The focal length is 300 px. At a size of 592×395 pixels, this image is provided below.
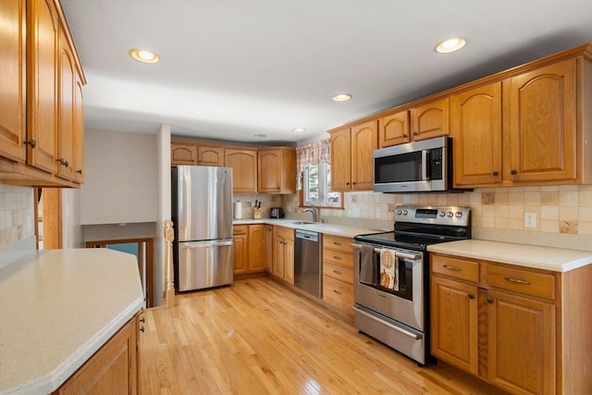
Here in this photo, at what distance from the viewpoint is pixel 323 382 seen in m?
2.08

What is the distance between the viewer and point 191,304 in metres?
3.61

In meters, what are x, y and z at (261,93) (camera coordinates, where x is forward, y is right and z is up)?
(2.81, -0.32, 0.96)

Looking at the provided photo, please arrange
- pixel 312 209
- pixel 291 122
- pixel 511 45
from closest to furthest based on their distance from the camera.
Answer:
pixel 511 45
pixel 291 122
pixel 312 209

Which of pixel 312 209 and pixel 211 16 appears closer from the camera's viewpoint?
pixel 211 16

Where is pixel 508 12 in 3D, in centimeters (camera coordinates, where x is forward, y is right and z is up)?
(159, 111, 97)

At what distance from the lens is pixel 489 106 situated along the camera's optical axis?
2174 millimetres

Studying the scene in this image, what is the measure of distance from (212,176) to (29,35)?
316cm

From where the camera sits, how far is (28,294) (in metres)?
1.18

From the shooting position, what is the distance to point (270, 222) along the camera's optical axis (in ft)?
15.2

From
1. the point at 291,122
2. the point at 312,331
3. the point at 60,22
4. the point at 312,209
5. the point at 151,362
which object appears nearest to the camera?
the point at 60,22

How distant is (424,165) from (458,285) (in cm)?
100

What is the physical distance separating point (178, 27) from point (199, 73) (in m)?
0.64

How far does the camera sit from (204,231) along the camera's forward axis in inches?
163

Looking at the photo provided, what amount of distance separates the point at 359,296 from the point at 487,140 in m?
1.69

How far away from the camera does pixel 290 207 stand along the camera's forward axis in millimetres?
5223

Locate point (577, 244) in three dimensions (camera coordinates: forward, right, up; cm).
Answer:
(200, 186, -31)

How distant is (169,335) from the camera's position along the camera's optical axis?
2.78 m

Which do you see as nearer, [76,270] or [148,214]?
[76,270]

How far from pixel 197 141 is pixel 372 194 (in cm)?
276

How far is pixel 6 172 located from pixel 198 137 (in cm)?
392

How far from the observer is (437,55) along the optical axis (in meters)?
2.09

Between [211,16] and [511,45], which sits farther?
[511,45]
